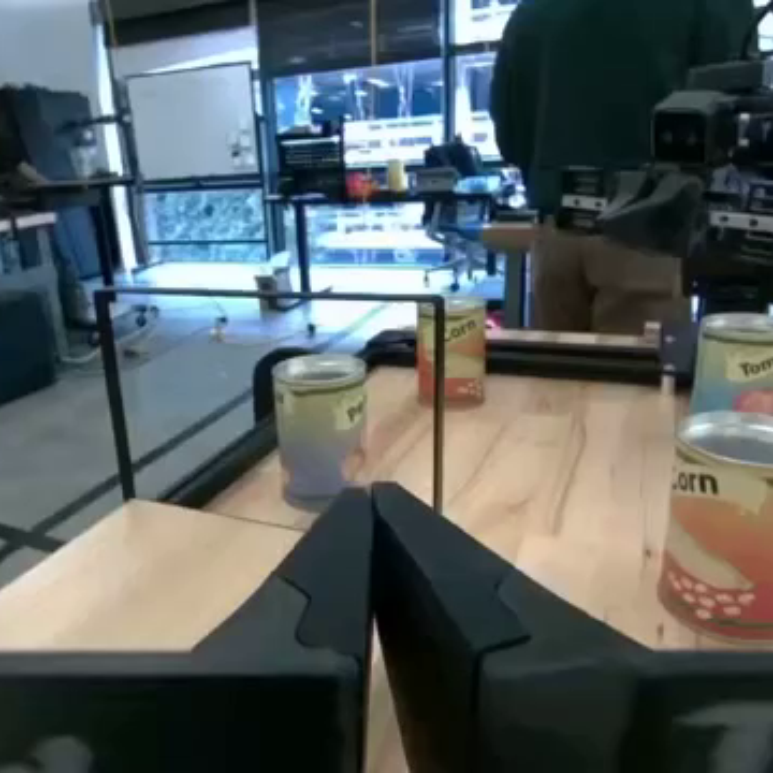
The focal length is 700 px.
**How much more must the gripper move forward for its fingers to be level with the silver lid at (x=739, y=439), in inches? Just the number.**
8.5

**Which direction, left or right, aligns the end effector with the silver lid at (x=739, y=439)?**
right

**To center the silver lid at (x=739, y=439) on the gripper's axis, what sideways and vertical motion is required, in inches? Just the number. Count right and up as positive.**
8.0, -3.2

